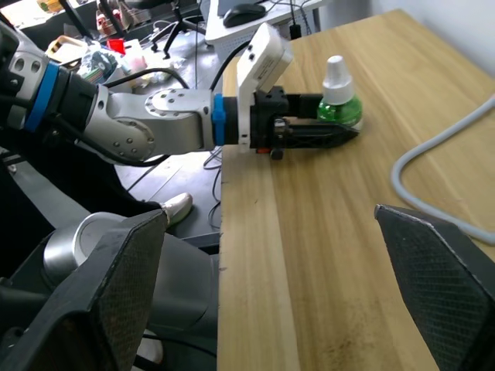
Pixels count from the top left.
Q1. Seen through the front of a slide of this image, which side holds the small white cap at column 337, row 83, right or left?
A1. Right.

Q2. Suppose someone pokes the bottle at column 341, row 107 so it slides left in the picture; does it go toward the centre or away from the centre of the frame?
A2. Toward the centre.

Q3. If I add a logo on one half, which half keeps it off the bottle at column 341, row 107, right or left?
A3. Left.

